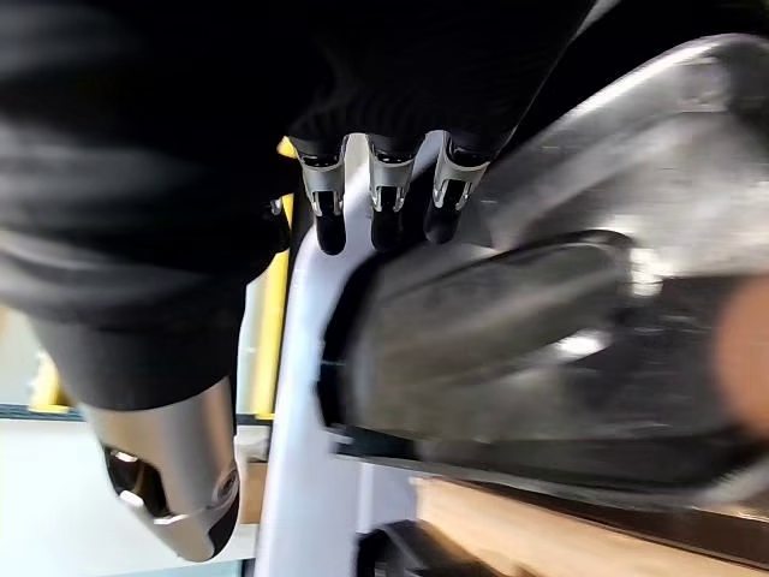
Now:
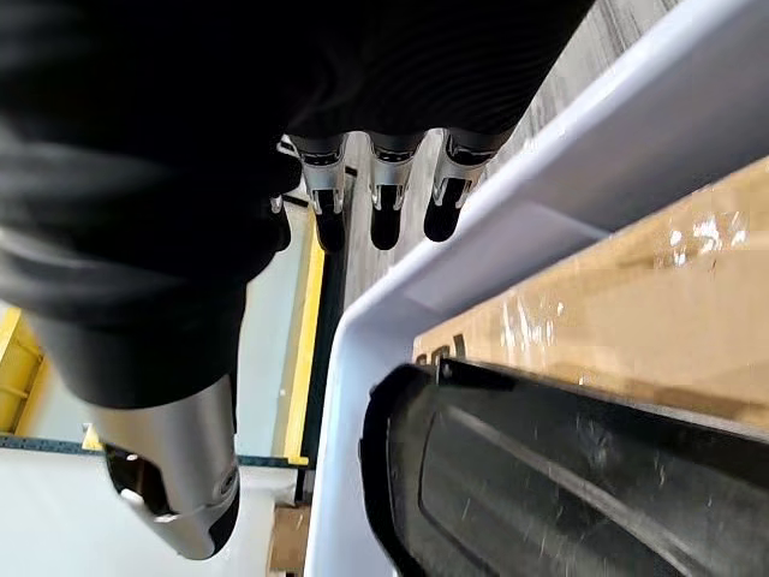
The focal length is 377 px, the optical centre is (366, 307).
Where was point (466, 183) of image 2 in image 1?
on the gripper
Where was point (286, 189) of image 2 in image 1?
on the gripper
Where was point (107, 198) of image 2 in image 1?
on the gripper
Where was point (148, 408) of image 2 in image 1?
on the gripper
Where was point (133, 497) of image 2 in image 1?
on the gripper
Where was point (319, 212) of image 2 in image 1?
on the gripper
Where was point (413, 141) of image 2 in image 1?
on the gripper
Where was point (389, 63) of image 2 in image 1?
on the gripper
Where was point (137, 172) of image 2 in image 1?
on the gripper
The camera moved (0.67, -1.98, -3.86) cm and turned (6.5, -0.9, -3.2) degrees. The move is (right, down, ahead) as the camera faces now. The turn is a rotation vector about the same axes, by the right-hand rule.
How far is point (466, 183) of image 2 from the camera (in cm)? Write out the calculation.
In image 1: it moves with the camera, so can't triangulate
Depth by eye ≈ 13.7 cm
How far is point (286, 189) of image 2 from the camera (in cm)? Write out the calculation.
In image 1: it moves with the camera, so can't triangulate
Depth by eye ≈ 6.4 cm
